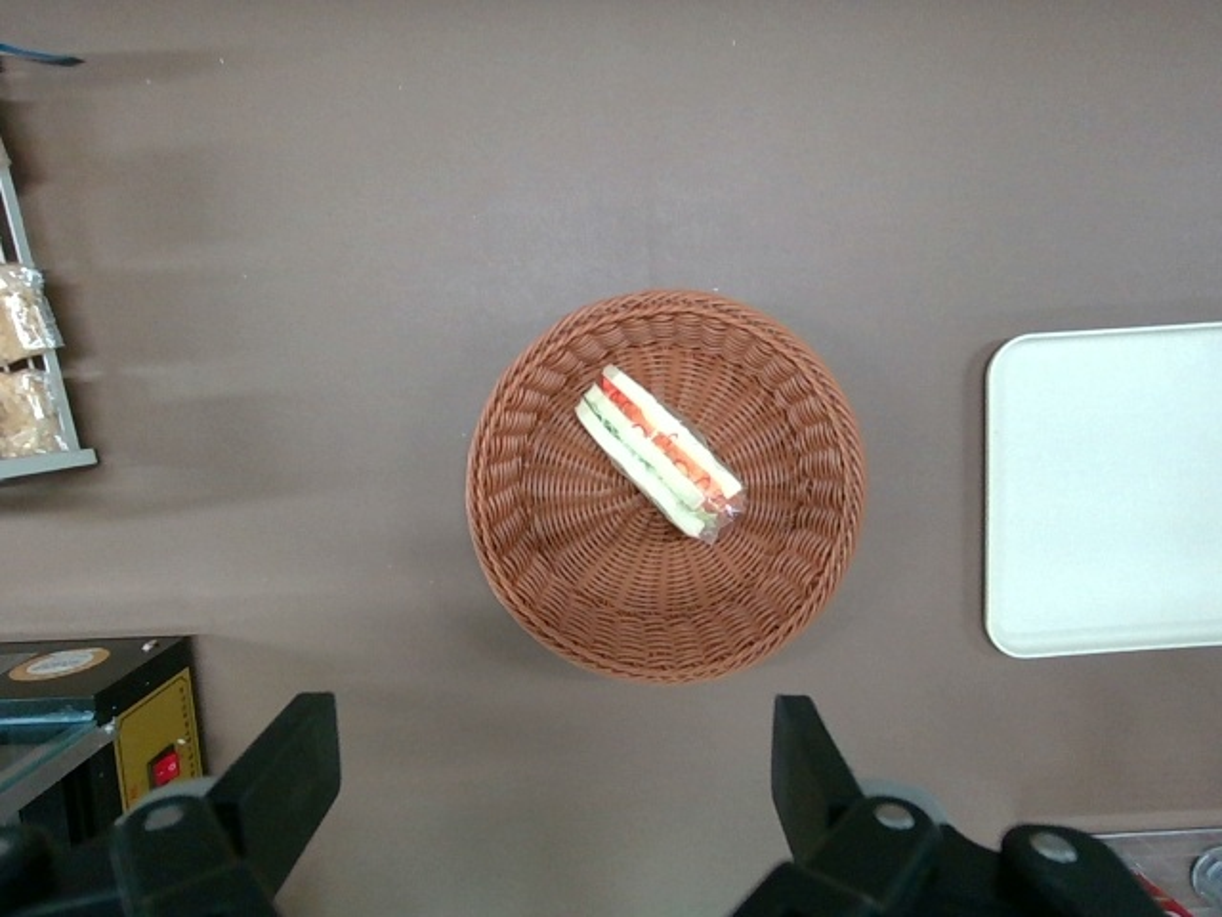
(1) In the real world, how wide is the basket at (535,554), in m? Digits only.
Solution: 0.291
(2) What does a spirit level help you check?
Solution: Whether a surface is level
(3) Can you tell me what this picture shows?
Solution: A wrapped sandwich sits in a round brown wicker basket on a grey-brown surface, with a pale tray to the right and two black gripper fingers at the bottom.
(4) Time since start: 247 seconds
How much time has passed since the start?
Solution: 247 seconds have passed since the start.
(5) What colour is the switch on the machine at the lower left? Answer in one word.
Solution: Red
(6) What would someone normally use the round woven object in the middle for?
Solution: Holding or carrying items
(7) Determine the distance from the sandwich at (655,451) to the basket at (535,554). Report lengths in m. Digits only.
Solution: 0.150
